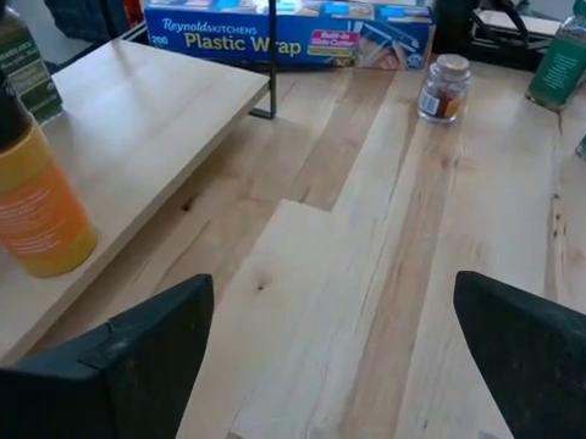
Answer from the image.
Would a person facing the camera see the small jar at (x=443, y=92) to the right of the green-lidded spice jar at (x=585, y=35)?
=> Yes.
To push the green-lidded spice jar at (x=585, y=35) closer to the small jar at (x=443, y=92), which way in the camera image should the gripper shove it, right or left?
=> Left.
